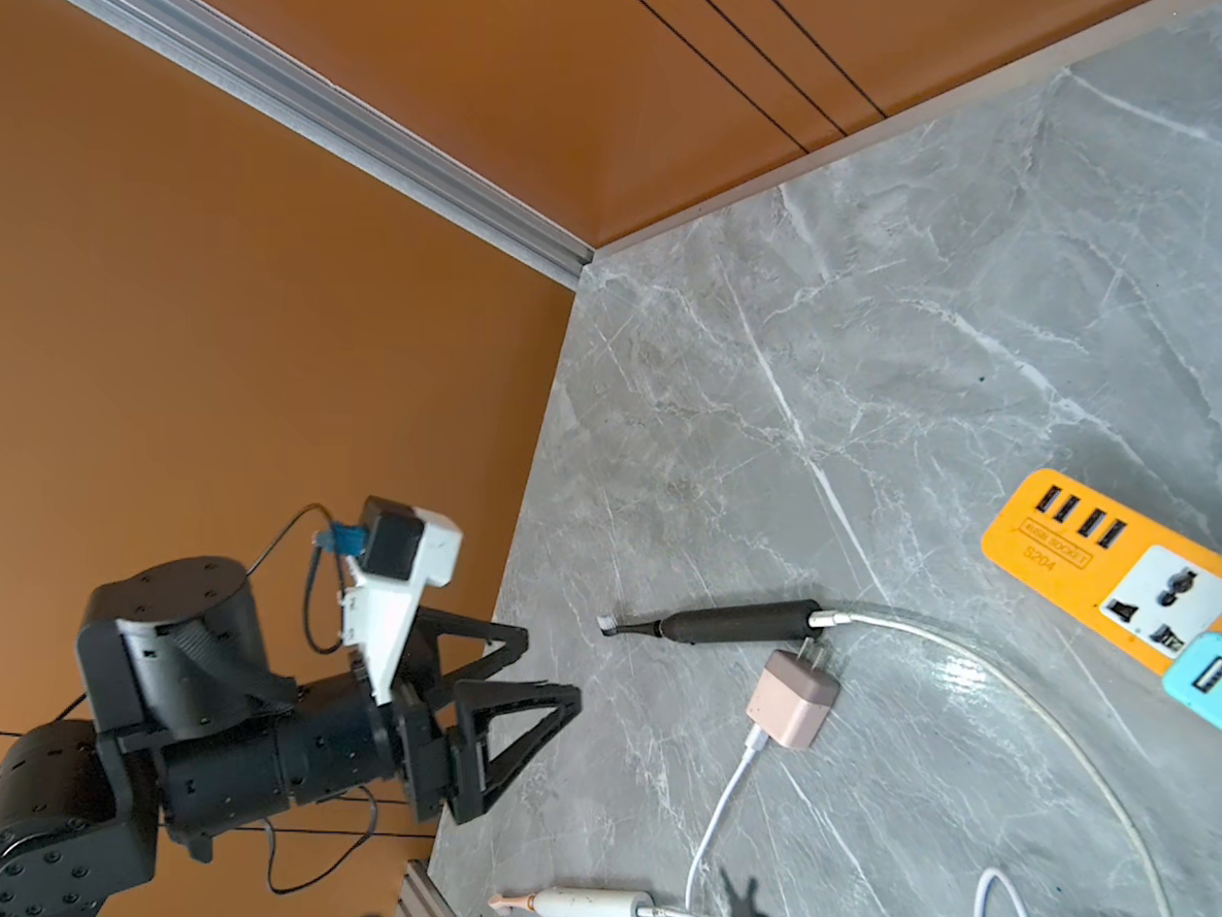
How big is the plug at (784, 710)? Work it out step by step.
True size ≈ 5.0 cm
Edge pixels: (770, 737), (811, 664)
Apparent size = sqrt((811 - 770)^2 + (737 - 664)^2) = 84 px
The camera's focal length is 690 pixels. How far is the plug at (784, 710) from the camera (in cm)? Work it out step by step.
Distance from the camera = focal length * true size / apparent size = 690 * 5.0 / 84 = 41.1 cm
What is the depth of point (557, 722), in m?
0.385
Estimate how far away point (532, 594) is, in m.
0.762
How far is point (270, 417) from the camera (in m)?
0.717
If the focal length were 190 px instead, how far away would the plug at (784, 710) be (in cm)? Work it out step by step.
Distance from the camera = focal length * true size / apparent size = 190 * 5.0 / 84 = 11.3 cm
